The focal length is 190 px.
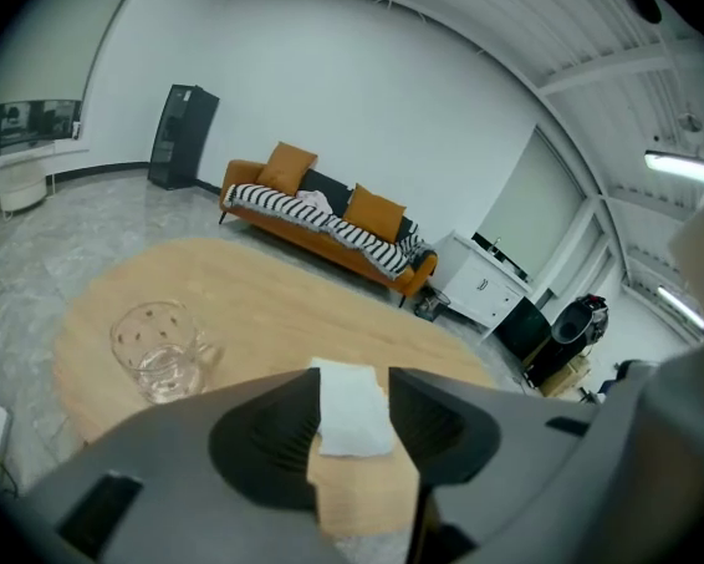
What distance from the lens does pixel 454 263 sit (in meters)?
1.597

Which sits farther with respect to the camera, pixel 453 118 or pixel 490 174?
pixel 490 174

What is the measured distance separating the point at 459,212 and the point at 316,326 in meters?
1.974

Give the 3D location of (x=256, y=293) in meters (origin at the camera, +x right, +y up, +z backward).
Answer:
(-0.190, -0.023, -0.356)

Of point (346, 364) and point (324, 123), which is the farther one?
point (324, 123)

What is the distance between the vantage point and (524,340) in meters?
1.862

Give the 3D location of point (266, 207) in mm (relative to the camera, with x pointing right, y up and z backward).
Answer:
(-583, 506, -1172)

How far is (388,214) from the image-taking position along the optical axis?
5.231ft

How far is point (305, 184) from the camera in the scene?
5.141ft

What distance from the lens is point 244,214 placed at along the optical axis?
1.196 m

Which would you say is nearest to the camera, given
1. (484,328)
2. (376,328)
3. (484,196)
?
(376,328)

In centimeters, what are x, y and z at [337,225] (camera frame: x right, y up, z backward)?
(-10.4, 39.9, -130.3)

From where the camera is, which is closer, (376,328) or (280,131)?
(376,328)

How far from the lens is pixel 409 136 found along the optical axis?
141.3 centimetres

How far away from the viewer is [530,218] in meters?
1.789

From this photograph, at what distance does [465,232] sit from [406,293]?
1102mm

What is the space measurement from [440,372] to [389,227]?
55.84 inches

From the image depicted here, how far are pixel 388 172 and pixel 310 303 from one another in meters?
1.652

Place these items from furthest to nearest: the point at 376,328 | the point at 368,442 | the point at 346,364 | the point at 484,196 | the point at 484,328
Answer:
the point at 484,328 → the point at 484,196 → the point at 376,328 → the point at 346,364 → the point at 368,442

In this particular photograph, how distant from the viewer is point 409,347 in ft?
1.422

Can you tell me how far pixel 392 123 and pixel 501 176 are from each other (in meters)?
1.266

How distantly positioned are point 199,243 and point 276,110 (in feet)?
5.969

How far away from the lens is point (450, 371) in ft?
1.383
